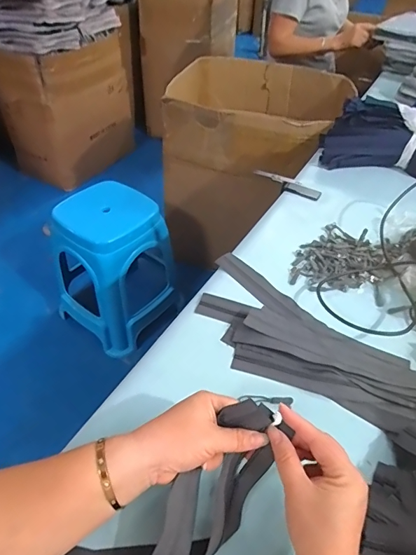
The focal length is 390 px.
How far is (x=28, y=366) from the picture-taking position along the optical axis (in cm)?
146.3

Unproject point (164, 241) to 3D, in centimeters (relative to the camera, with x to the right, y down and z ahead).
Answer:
(-14.1, -11.6, 126.9)

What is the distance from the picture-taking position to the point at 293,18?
142.2cm

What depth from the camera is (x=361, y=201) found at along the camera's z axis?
804 mm

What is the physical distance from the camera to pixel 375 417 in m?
0.464

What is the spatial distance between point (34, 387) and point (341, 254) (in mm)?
1266

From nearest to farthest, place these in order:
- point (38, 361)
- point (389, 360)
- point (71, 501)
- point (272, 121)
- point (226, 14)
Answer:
point (71, 501), point (389, 360), point (272, 121), point (38, 361), point (226, 14)

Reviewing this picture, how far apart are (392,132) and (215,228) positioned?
2.370ft

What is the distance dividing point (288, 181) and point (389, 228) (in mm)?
221

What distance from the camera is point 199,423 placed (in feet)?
1.173

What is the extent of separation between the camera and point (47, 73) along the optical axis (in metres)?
1.683

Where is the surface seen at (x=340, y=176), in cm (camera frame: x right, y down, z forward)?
(29.2, -22.3, 87.3)

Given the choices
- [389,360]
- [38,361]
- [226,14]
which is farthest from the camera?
[226,14]

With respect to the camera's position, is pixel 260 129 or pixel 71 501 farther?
pixel 260 129

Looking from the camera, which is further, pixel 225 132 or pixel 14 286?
pixel 14 286

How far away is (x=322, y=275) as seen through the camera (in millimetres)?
626

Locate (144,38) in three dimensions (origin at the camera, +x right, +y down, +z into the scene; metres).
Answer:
(-0.339, -1.279, 2.109)

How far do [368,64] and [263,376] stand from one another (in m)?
1.929

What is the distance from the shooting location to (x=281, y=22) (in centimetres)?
142.9

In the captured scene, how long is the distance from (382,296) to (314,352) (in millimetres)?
171

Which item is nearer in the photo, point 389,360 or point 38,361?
point 389,360

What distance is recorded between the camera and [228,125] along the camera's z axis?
1208 millimetres

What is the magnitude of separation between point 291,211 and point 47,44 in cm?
144.8
